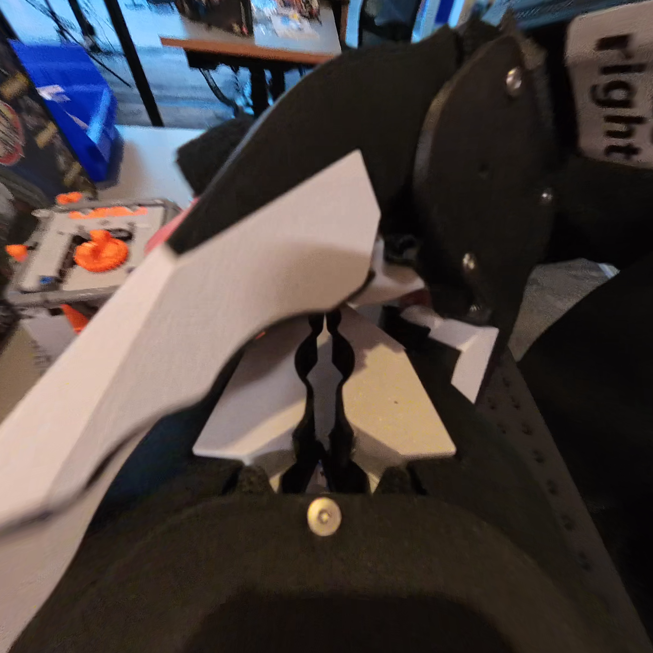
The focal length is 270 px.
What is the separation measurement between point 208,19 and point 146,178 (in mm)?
1424

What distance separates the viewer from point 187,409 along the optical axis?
7.3cm

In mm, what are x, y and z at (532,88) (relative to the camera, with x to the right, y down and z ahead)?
(52, -61, 70)

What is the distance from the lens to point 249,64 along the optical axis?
1.232 meters

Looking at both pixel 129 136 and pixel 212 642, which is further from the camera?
pixel 129 136

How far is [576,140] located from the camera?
0.079 metres

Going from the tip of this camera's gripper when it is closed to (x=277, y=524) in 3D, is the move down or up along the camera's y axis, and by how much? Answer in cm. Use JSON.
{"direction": "down", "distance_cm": 5.0}

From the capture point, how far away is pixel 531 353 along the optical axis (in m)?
0.306

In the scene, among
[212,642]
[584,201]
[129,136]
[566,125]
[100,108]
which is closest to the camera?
[212,642]

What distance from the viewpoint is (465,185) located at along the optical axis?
68mm

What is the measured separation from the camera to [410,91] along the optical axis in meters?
0.056

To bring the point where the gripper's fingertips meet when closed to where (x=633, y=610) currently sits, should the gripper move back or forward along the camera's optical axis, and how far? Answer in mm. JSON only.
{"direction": "forward", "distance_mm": 22}

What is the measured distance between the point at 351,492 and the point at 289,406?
0.170m

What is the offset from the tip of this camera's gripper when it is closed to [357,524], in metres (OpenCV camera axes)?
(0.005, 0.050, -0.104)

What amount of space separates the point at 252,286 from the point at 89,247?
7.25 inches

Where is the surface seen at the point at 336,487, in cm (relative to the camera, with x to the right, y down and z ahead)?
(0.8, 12.4, 21.1)

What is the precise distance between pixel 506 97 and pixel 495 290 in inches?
2.00

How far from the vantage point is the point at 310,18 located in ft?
4.764

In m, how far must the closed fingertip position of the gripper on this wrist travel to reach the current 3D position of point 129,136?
0.579

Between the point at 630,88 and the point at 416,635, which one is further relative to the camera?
the point at 630,88

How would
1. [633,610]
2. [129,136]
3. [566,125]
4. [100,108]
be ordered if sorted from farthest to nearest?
[129,136] → [100,108] → [633,610] → [566,125]

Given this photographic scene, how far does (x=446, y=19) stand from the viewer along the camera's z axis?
3410 mm

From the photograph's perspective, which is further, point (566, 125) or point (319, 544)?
point (566, 125)

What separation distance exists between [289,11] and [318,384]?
210.5cm

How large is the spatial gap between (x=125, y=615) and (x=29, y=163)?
1.405 feet

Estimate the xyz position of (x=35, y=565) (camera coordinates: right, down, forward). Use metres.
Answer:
(-0.165, 0.136, 0.155)

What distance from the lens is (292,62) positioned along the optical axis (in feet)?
4.109
